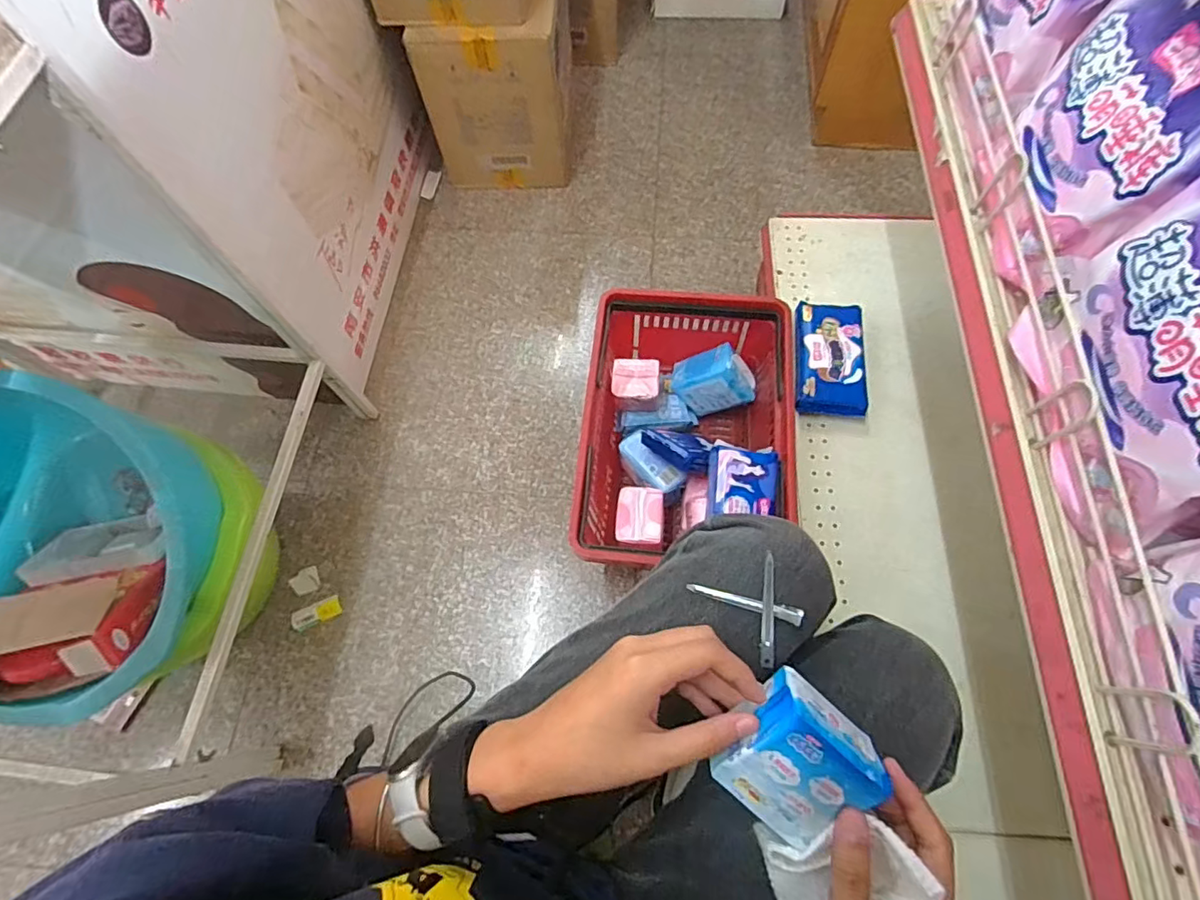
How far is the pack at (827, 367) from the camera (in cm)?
81.4
